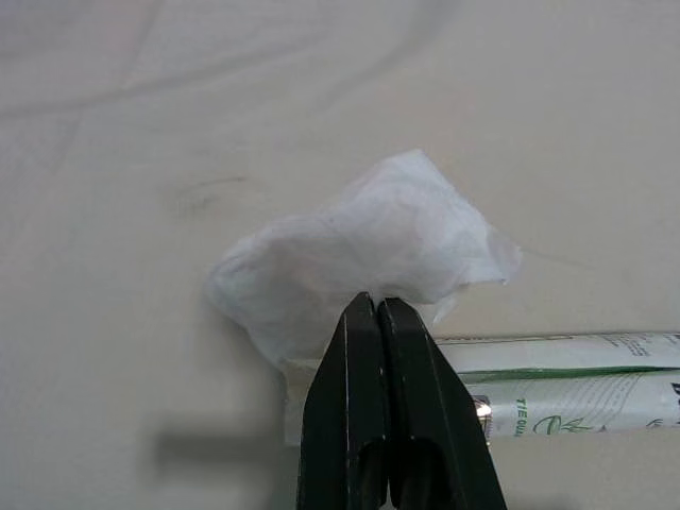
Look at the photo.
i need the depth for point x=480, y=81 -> Close to 17.7 cm.
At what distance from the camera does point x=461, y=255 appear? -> It's 11.1 cm away.
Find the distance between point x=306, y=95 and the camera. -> Approximately 17.8 cm.
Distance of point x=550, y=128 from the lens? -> Roughly 16.7 cm from the viewpoint.
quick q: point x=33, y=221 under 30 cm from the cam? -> yes
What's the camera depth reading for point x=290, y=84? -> It's about 18.0 cm away.
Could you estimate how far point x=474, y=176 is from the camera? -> 15.6 cm from the camera.
